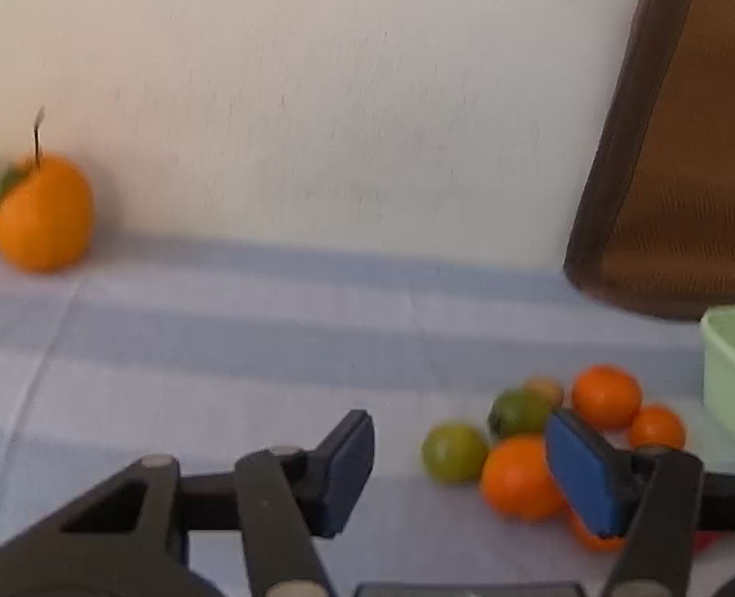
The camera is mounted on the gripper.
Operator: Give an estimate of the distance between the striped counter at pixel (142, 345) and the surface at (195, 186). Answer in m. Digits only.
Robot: 0.170
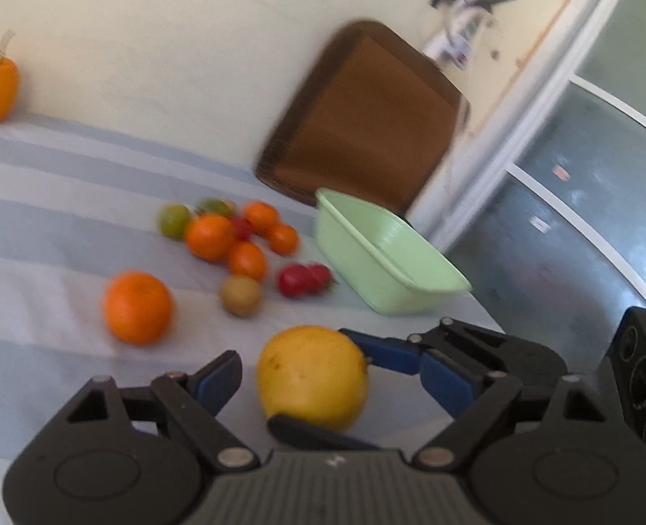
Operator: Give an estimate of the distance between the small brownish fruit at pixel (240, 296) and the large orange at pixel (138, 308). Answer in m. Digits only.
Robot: 0.075
